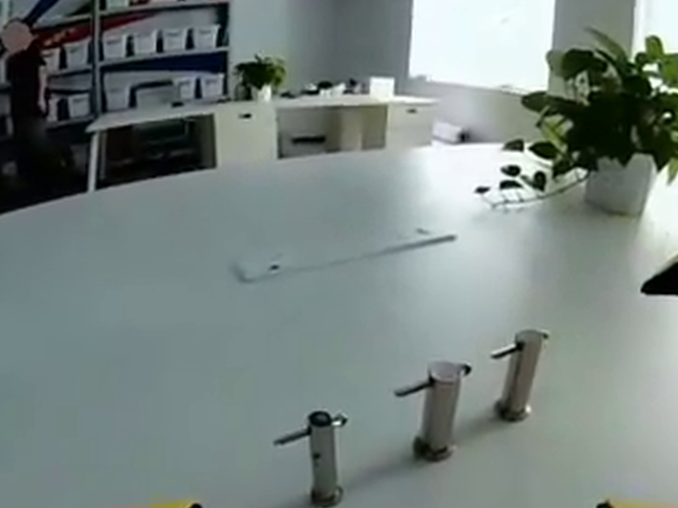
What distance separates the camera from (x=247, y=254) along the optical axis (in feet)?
1.914

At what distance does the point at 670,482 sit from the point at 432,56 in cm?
435.8

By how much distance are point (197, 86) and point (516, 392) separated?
531.3cm

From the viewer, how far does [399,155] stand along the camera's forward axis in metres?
1.186

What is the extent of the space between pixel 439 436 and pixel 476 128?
373.6cm

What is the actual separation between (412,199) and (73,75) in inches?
196.20

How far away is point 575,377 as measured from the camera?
0.339 metres

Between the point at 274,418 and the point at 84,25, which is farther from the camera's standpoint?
the point at 84,25

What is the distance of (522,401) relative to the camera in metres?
0.295

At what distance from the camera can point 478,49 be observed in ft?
11.458

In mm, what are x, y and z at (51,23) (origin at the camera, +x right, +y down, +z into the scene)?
(-3263, -2654, 4045)

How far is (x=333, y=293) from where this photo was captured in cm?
48.2

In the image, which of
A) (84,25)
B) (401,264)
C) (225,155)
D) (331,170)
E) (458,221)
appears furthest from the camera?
(84,25)

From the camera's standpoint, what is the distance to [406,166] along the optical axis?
3.488 feet

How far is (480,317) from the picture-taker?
0.431 meters

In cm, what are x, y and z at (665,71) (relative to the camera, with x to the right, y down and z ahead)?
(56.9, -35.2, 64.4)

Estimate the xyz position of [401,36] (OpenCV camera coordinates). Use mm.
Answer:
(580, -2234, 4373)

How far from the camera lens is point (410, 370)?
359 millimetres

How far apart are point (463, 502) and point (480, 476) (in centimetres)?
2.5

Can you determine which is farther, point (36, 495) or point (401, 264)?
point (401, 264)

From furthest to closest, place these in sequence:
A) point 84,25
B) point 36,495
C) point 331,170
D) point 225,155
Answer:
point 84,25 > point 225,155 > point 331,170 > point 36,495

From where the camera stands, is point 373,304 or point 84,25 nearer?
point 373,304

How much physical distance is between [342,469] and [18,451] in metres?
0.242
